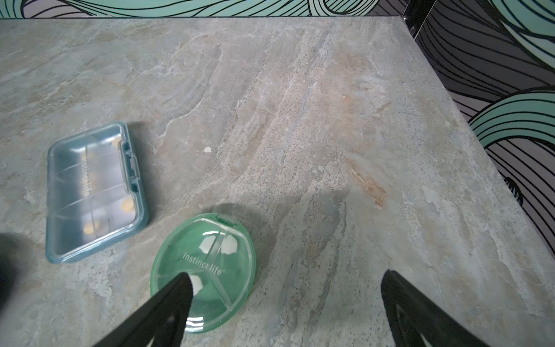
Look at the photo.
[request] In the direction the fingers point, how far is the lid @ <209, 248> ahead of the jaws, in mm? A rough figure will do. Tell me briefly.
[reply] Looks like 47 mm.
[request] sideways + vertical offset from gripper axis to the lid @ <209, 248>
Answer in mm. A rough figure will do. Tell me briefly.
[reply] Go 58 mm to the left and 30 mm down.
